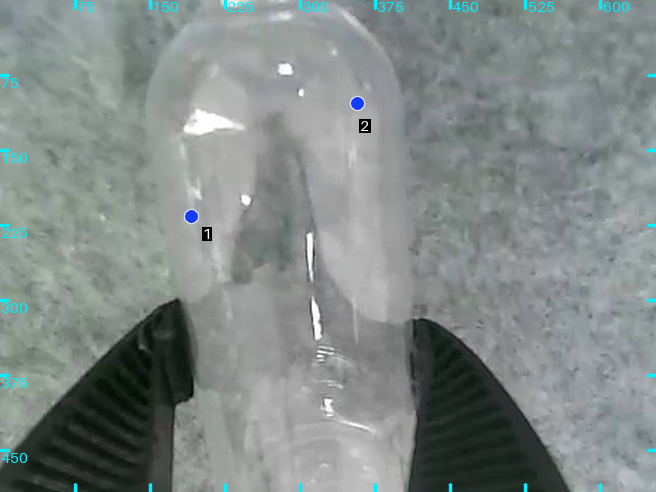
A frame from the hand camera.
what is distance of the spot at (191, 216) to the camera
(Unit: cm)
12.2 cm
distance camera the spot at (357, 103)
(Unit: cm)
11.4 cm
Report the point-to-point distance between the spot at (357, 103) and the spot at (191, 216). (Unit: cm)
3.8 cm
